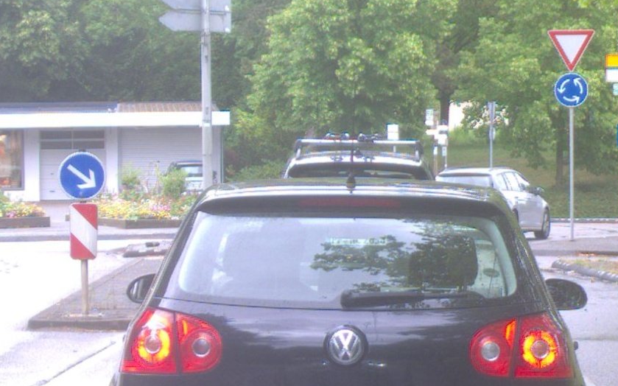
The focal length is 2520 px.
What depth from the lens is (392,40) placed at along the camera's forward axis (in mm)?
79520

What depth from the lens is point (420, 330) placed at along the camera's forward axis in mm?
8287

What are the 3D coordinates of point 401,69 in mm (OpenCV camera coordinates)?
(2899, -3810, 78575)

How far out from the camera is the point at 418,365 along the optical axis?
8.19 metres

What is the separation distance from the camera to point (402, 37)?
259 feet

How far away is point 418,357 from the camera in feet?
27.1

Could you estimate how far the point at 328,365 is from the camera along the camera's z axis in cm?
822

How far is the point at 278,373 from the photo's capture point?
827 centimetres

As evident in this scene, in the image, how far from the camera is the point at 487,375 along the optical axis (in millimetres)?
7935

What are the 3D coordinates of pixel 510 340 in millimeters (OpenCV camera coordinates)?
(657, 477, 8221)

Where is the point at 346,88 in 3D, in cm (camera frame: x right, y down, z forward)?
(116, -326, 7888)

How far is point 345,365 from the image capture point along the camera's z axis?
8171 mm
